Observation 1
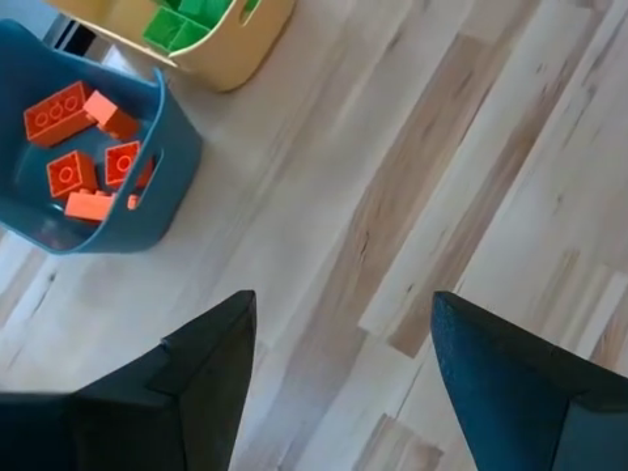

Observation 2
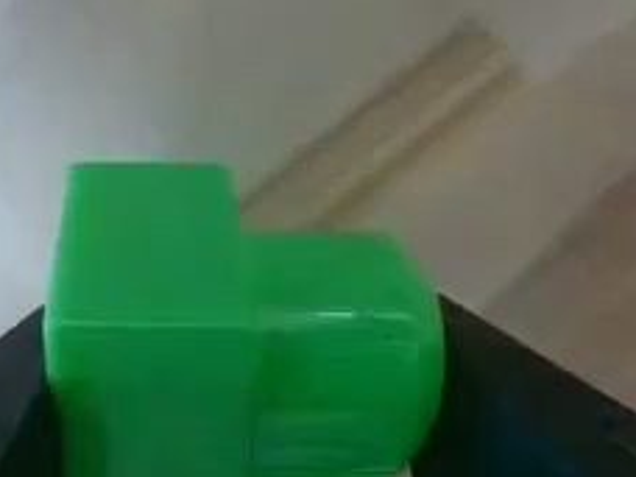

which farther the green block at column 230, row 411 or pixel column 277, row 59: Pixel column 277, row 59.
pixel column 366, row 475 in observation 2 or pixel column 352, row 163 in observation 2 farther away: Pixel column 352, row 163 in observation 2.
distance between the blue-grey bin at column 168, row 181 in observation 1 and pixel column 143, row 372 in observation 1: 28 cm.
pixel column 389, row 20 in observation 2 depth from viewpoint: 11 cm.
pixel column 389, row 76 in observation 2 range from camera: 11 cm.
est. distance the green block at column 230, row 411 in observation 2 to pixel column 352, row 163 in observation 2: 4 cm.
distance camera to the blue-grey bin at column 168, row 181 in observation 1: 32 cm.
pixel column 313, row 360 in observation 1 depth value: 30 cm.
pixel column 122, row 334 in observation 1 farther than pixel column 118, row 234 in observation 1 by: 5 cm.
